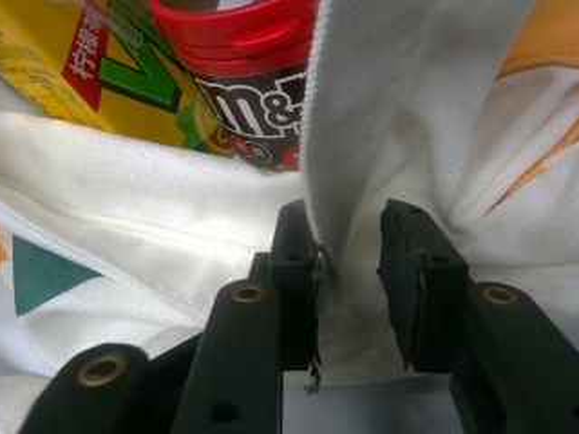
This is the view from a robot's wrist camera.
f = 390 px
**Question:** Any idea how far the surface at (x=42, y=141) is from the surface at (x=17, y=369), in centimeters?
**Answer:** Roughly 8.2 cm

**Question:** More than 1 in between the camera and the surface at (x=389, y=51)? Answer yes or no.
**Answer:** Yes

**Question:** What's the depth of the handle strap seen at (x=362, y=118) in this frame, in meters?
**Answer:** Roughly 0.073 m

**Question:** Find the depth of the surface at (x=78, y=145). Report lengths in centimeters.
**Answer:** Roughly 12.4 cm

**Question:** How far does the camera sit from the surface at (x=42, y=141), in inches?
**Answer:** Roughly 5.0 in

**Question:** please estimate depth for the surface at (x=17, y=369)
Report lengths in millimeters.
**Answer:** Roughly 144 mm

